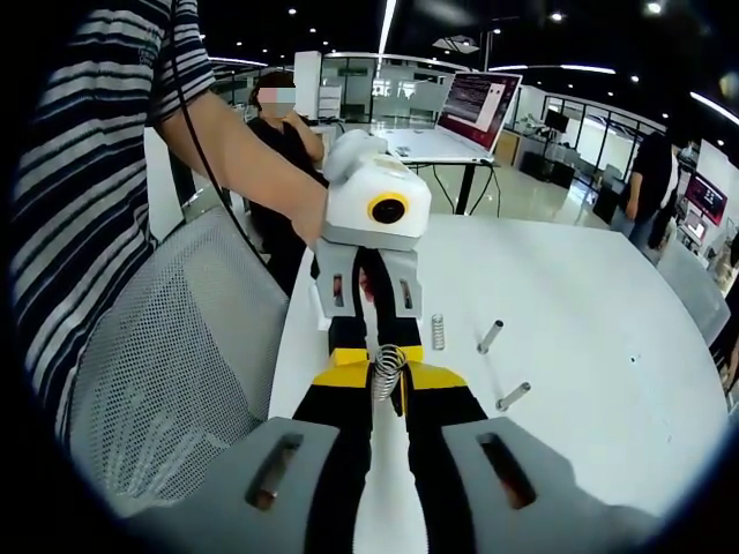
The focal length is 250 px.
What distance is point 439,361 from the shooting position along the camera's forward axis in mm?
290

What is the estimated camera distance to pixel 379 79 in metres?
4.128

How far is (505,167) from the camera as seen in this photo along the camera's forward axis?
165.02 inches

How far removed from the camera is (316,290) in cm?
16.6

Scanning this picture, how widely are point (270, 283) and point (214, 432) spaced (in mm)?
224

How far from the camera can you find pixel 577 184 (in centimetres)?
367.3

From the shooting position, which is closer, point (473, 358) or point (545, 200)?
point (473, 358)

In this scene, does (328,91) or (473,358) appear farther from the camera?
(328,91)

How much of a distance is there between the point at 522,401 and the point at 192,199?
3424mm

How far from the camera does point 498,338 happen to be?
0.324 meters

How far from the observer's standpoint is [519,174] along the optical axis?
13.104 ft

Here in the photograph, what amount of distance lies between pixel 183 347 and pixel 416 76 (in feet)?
18.939

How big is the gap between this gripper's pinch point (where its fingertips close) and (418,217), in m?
0.108

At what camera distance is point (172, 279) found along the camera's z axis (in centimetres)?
17.5

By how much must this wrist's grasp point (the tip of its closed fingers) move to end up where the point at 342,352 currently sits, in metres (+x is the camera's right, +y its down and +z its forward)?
(-0.028, -0.007, 0.020)

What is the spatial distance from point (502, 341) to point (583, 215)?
4035 mm

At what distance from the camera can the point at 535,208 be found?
8.830ft

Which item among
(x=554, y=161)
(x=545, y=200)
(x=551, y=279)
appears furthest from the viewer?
(x=554, y=161)

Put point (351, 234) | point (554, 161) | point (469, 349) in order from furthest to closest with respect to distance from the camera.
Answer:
point (554, 161) → point (469, 349) → point (351, 234)

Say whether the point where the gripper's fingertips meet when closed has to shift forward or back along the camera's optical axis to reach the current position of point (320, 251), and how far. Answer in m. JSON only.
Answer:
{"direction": "forward", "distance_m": 0.054}

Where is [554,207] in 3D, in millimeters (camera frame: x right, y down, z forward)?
(2562, -860, 2861)

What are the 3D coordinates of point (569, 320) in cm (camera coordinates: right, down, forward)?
(36.2, 10.4, 35.6)

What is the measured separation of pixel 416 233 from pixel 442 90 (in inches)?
222.78

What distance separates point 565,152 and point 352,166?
5524 mm

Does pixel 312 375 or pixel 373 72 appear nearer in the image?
pixel 312 375

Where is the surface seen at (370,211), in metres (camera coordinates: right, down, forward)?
(-0.007, -0.036, 0.162)

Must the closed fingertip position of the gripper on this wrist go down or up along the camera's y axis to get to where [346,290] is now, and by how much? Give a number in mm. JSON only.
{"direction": "up", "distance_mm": 45}
